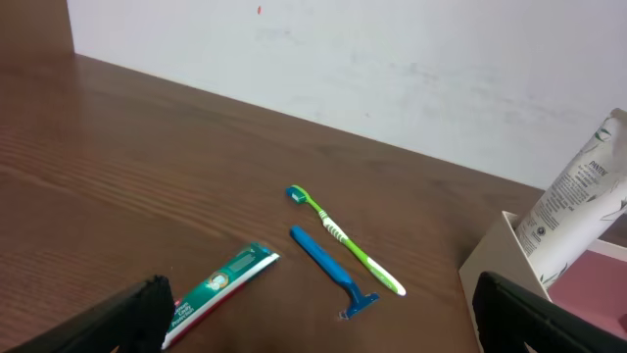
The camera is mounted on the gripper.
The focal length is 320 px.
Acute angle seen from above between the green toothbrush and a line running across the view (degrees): 58
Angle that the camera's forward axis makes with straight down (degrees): 58
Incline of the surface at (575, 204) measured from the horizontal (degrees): 80
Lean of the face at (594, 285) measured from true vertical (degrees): 2
